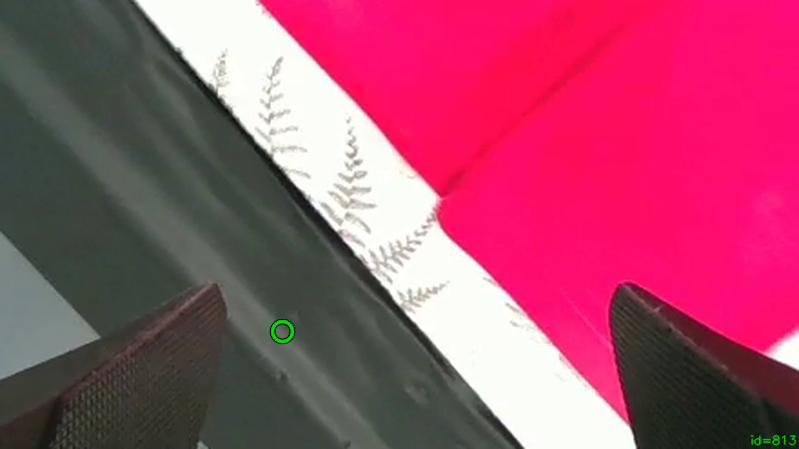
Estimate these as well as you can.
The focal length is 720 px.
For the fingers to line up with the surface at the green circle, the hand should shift 53 mm left.
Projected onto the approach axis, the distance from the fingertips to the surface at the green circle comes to 61 mm.
